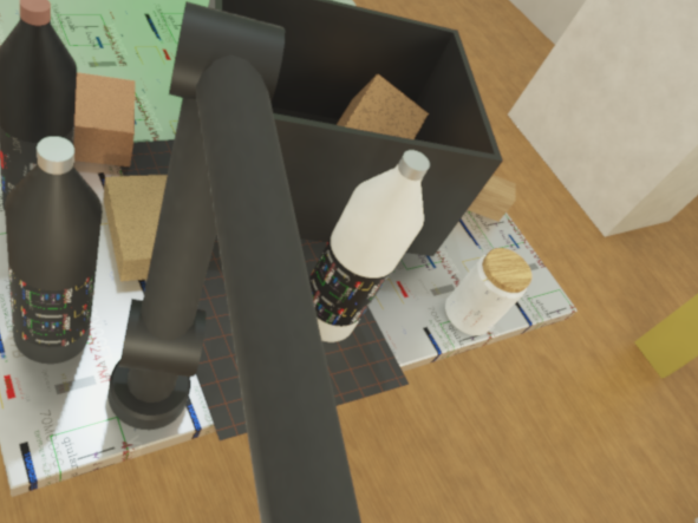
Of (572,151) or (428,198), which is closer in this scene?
(428,198)

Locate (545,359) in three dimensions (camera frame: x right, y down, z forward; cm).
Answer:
(60.7, 30.5, 215.4)

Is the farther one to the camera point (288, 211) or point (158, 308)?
point (158, 308)

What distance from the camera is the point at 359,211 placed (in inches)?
30.26

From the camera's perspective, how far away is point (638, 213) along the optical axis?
2583mm

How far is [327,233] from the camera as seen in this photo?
103.0 centimetres

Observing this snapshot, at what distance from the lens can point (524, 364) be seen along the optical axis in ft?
6.935

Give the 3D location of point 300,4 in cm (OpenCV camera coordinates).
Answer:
(-7.4, -39.3, 104.0)

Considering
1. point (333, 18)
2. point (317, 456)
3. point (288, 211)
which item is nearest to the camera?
point (317, 456)

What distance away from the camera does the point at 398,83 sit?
1185 millimetres

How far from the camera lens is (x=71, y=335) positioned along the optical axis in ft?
2.465

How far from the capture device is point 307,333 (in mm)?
410

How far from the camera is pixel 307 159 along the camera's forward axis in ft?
2.960

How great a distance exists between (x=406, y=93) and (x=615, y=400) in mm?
1392

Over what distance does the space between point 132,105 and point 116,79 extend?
0.058m

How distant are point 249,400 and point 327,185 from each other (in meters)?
0.584

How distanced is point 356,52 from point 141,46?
38.1cm
